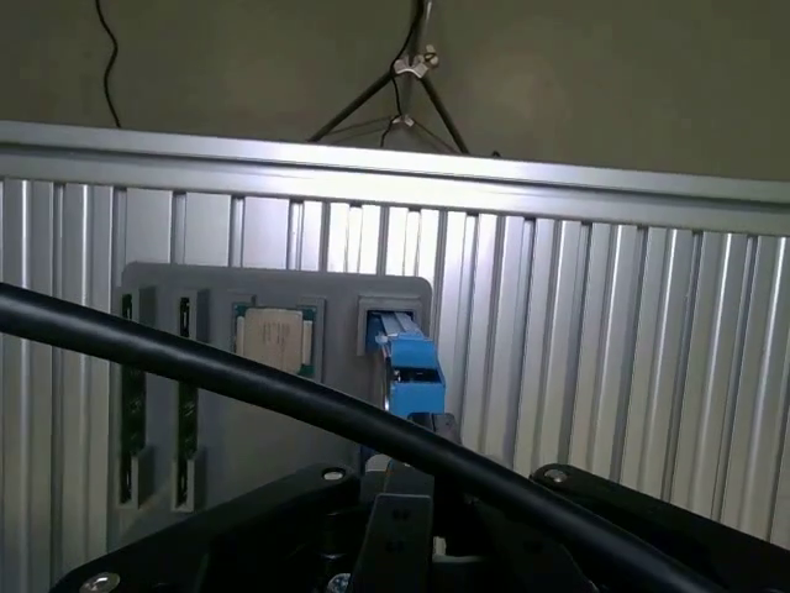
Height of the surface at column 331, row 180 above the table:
0.000 metres
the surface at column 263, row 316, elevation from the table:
0.023 metres
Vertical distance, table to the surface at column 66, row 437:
0.000 metres
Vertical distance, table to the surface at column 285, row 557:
0.243 metres
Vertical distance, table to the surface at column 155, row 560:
0.260 metres
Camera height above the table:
0.334 metres
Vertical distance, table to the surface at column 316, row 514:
0.240 metres
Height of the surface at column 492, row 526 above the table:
0.254 metres
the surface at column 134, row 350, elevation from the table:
0.261 metres
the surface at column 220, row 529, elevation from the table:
0.252 metres
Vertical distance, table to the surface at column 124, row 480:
0.029 metres
